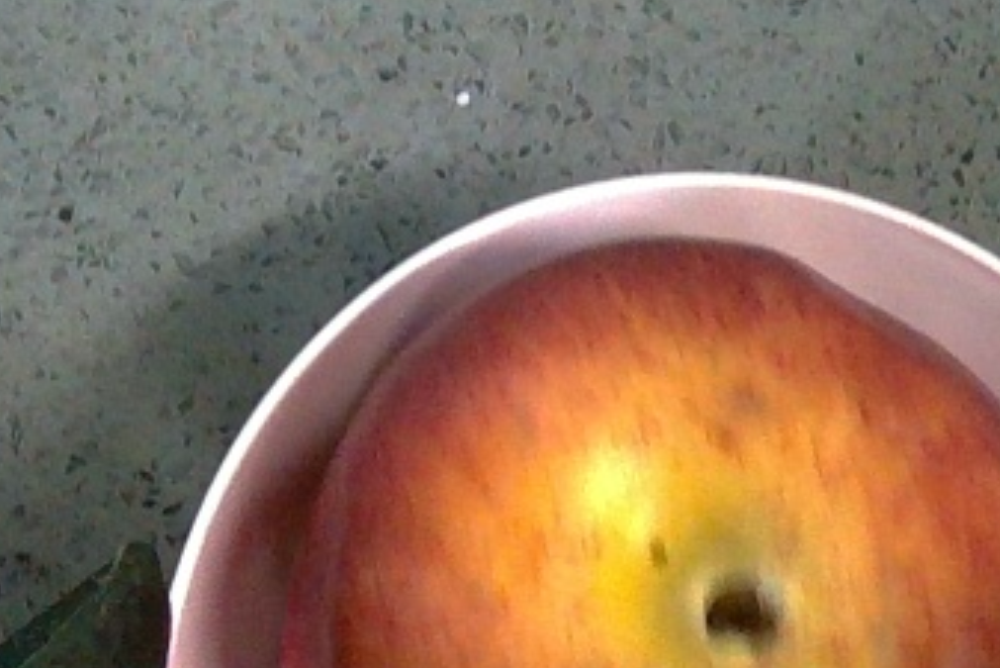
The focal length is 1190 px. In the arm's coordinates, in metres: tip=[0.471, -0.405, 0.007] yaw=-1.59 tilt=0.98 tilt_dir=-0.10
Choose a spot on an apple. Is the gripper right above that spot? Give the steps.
Apple: pixel (681, 627)
Going straight down, the gripper lands at: (626, 596)
Error right in the image ≈ 0.002 m
Error up in the image ≈ -0.005 m
Image right, in the arm's axes = (cos(yaw), sin(yaw)) = (cos(-1.59), sin(-1.59)) = (-0.019, -1.000)
Image up, in the arm's axes = (-sin(yaw), cos(yaw)) = (1.000, -0.019)
Move = error right * image right + error up * image up = 0.002 * (-0.019, -1.000) + (-0.005) * (1.000, -0.019) = (-0.005, -0.002) m
Goal = tip + move = (0.471, -0.405) + (-0.005, -0.002) = (0.466, -0.407) m
Distance to move = sqrt((-0.005)^2 + (-0.002)^2) = 0.005 m
Lined up (within 0.02 m)? 0.005 < 0.02, so yes
